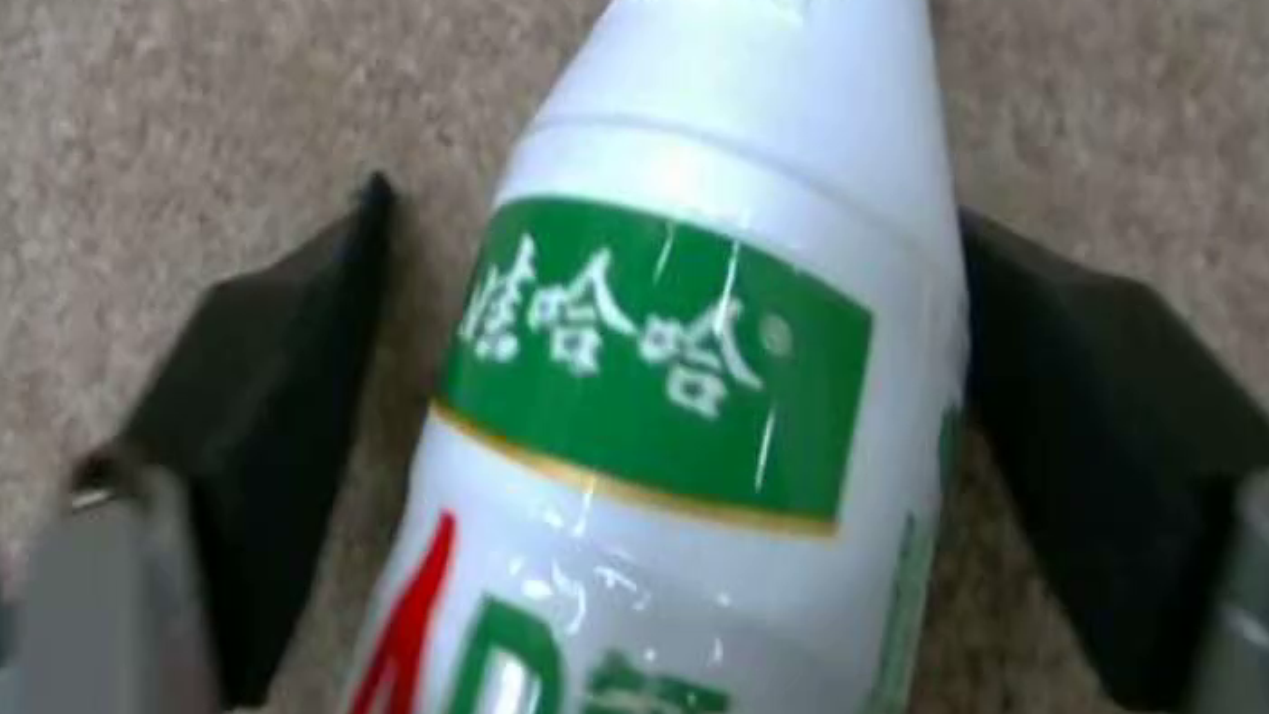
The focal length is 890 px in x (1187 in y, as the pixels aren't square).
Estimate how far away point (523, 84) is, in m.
0.14
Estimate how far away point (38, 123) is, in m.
0.14
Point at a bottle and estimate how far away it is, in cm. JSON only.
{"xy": [649, 604], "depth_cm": 8.2}
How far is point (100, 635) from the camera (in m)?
0.07
